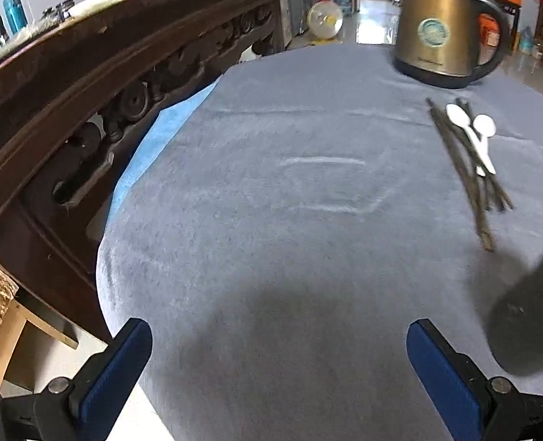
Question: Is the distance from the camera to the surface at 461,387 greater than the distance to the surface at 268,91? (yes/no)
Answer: No

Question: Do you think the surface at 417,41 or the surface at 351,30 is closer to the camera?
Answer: The surface at 417,41

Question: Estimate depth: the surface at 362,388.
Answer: Approx. 16.7 cm

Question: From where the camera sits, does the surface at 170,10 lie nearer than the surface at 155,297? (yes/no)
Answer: No

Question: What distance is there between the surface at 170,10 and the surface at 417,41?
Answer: Approx. 39.9 cm

